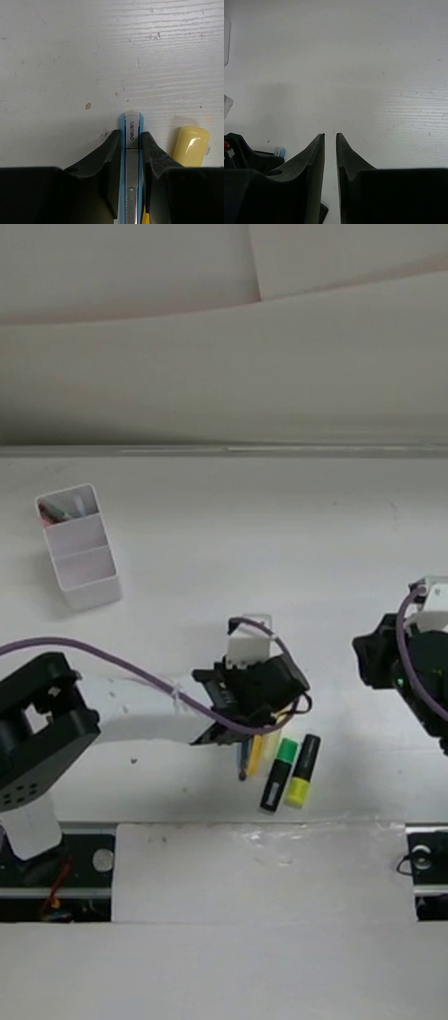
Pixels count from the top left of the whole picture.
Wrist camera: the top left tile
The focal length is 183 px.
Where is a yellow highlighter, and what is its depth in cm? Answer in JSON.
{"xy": [190, 145], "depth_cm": 14.2}
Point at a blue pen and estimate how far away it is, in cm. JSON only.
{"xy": [132, 122], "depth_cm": 14.9}
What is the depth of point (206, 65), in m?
0.149
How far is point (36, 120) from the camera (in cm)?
14.6
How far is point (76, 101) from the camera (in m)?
0.146
